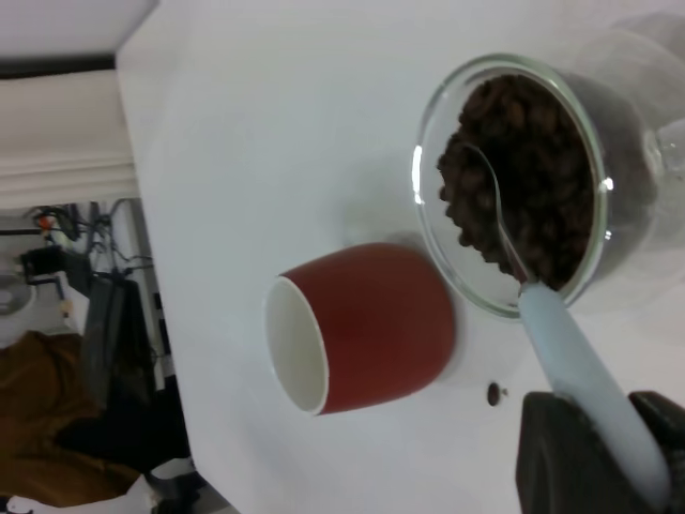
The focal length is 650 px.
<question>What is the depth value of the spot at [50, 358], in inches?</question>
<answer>85.3 inches</answer>
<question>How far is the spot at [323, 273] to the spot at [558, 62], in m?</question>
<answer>0.154 meters</answer>
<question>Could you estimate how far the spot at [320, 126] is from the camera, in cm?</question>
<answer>46.0 centimeters</answer>
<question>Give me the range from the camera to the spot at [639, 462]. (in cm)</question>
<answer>11.1 centimeters</answer>
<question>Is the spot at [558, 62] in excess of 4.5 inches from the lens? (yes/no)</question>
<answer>yes</answer>
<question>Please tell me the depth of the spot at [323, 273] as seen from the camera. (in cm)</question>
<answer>35.1 centimeters</answer>
